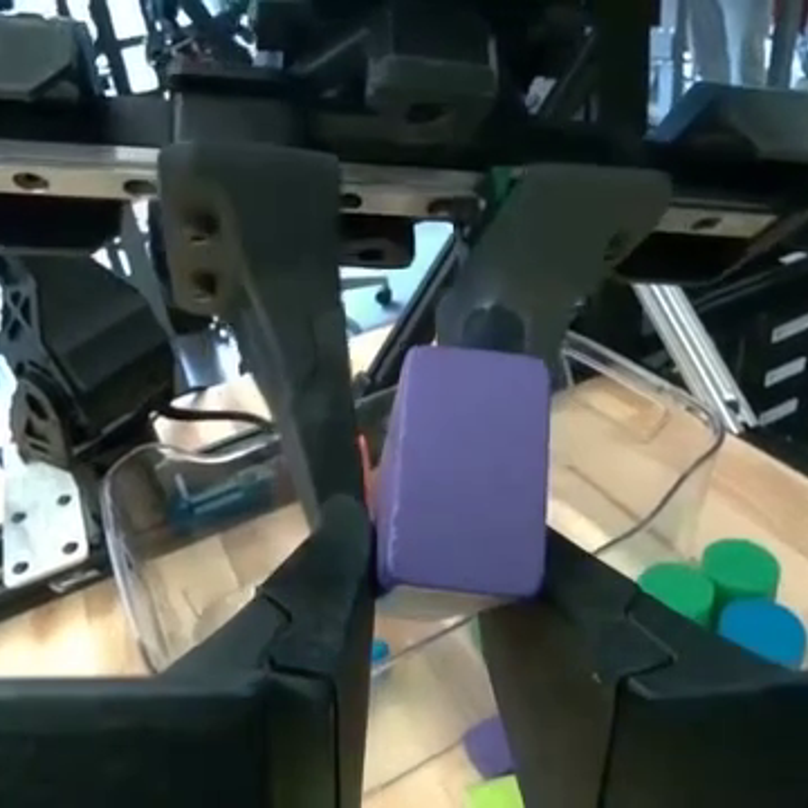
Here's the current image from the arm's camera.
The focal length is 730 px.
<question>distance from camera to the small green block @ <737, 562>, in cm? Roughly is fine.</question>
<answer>30</answer>
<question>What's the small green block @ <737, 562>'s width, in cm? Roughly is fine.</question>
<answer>3</answer>
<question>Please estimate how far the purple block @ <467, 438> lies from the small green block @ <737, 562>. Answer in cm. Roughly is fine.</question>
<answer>28</answer>
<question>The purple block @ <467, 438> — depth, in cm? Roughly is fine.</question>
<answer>7</answer>
